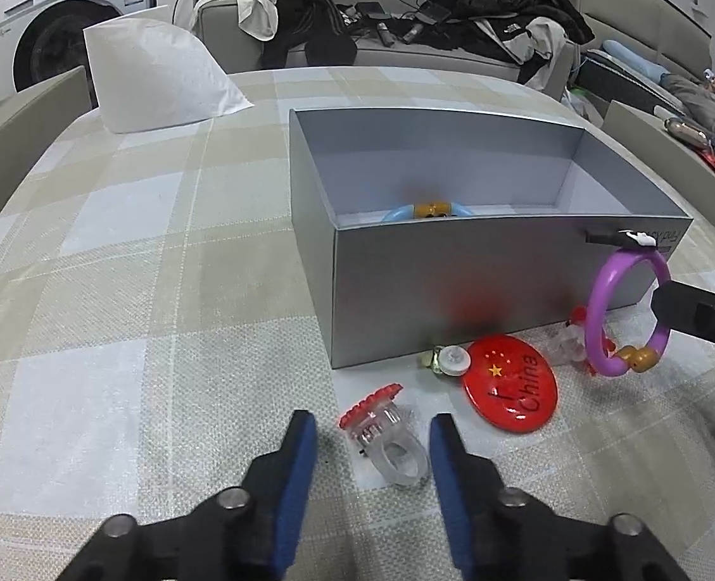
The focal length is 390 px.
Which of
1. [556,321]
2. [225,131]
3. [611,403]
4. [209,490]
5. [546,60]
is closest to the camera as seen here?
[209,490]

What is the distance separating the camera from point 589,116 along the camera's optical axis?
1.481m

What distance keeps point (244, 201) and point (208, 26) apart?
102.7cm

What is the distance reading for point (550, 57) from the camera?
1125mm

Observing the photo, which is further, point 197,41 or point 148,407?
point 197,41

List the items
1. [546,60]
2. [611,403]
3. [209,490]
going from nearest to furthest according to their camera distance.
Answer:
[209,490], [611,403], [546,60]

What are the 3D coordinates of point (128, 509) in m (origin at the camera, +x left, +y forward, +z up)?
(0.076, 0.097, -0.069)

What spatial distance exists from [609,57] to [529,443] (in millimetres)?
2332

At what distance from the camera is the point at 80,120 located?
13.95 inches

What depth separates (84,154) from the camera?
280 mm

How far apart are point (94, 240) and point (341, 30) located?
4.069 feet

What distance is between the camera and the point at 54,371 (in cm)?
13.0

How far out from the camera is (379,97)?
0.380 m

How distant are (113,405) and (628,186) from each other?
0.275 metres

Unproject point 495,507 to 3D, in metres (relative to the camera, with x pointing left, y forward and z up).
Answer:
(-0.029, 0.069, -0.045)

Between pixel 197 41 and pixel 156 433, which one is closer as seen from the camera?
pixel 156 433

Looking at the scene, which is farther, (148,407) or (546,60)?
(546,60)

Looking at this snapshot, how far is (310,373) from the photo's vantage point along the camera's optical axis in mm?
142

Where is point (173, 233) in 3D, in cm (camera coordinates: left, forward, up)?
(10.1, 19.7, 3.3)

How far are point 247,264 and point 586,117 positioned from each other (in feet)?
5.862

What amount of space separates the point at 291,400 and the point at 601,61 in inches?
92.00

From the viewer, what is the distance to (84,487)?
0.099 m

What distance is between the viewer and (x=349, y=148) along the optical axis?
0.599 ft
